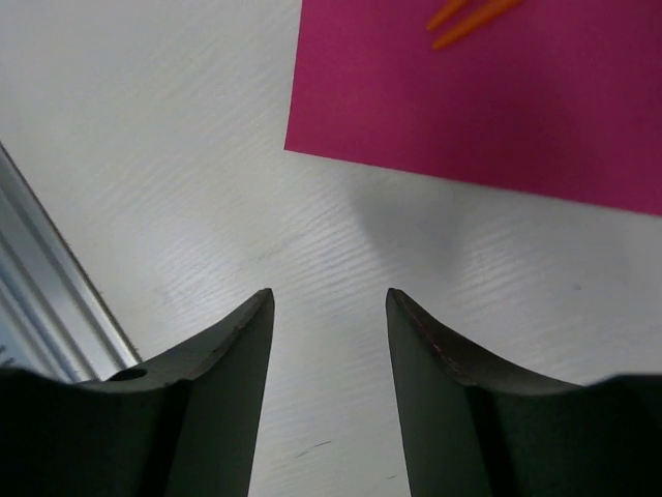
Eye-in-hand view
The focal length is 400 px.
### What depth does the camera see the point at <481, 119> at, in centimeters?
18.4 centimeters

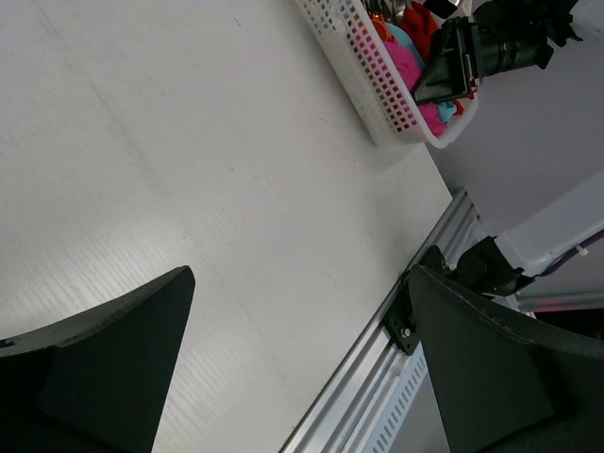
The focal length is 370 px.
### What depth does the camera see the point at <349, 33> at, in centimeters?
50.8 centimeters

